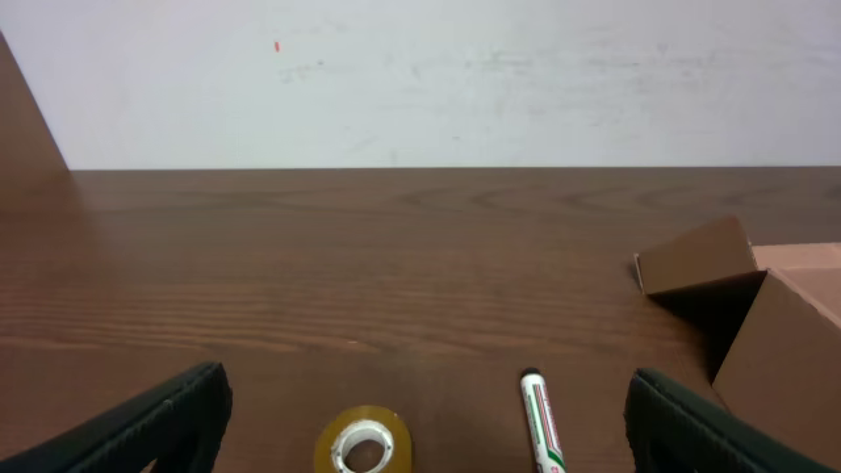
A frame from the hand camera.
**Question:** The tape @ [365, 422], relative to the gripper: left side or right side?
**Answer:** Left.

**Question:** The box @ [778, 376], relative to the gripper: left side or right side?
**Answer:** Right.

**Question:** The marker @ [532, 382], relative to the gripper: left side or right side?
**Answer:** Right.

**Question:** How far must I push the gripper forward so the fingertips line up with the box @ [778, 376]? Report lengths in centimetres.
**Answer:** 9.8 cm.

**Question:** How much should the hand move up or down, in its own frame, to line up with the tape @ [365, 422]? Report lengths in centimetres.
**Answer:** 13.7 cm down.

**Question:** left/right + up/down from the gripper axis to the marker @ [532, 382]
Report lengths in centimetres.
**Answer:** 7.0 cm to the right / 13.4 cm down.

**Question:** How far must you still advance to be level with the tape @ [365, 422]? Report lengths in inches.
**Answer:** 4.2 in.

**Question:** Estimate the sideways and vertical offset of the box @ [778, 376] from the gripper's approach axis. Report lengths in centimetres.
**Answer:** 18.8 cm to the right / 9.3 cm down.

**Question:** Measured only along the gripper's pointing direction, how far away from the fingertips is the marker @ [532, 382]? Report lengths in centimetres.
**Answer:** 13.5 cm.

